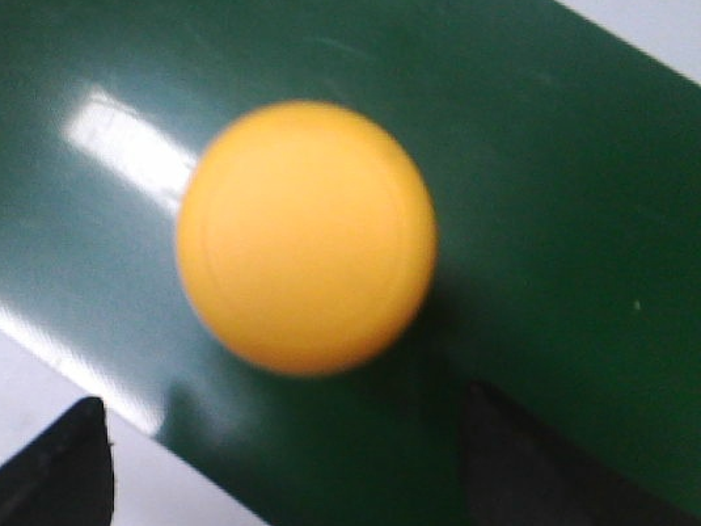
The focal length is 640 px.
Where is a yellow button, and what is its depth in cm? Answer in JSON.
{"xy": [305, 224], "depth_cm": 8.9}
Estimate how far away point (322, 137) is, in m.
0.09
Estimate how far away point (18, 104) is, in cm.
17.1
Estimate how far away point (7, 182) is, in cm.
17.0
